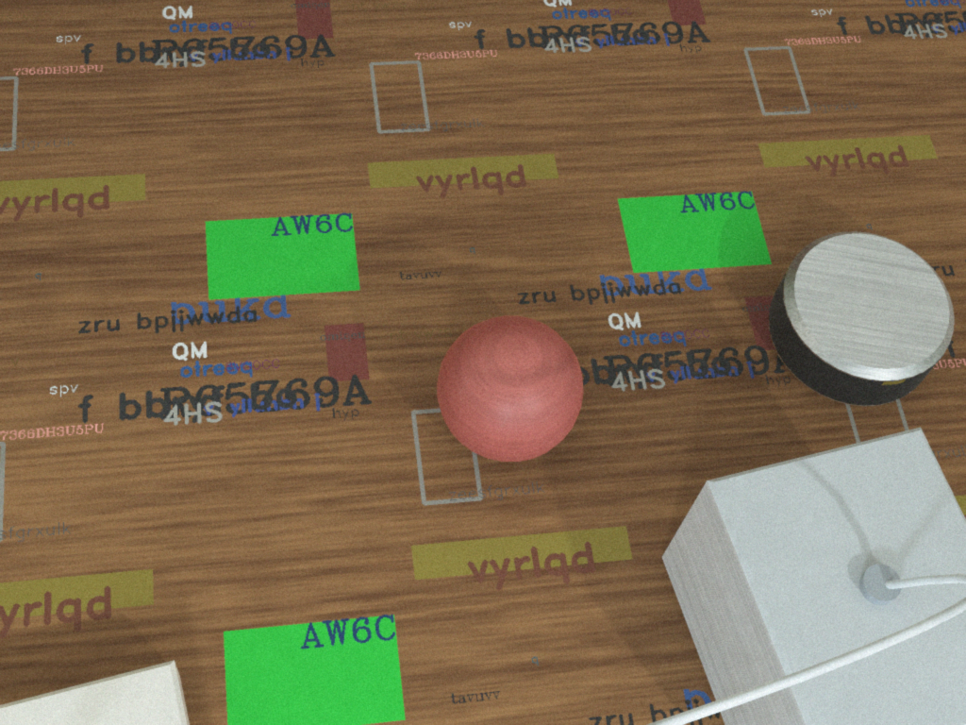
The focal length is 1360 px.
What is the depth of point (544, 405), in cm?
59.3
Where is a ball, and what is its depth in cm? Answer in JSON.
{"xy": [509, 388], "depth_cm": 58.9}
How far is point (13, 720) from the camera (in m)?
0.537
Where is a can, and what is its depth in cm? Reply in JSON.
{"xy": [860, 318], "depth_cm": 65.7}
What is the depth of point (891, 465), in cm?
55.6
